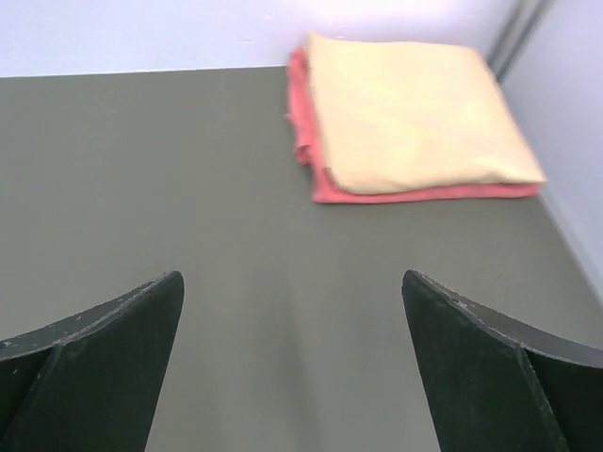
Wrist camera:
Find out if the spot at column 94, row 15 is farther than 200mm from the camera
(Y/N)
Y.
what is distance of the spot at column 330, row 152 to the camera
343mm.
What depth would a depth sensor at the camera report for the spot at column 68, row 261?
322mm.
